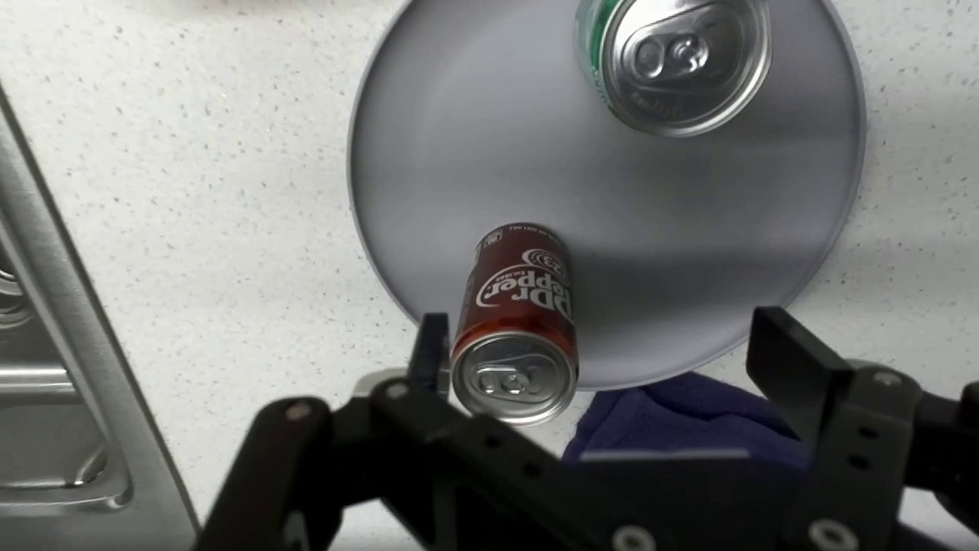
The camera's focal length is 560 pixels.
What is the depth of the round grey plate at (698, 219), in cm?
29.8
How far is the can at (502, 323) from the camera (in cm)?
24.8
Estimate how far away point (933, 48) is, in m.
0.271
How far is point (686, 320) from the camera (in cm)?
34.3
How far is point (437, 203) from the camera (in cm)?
31.4
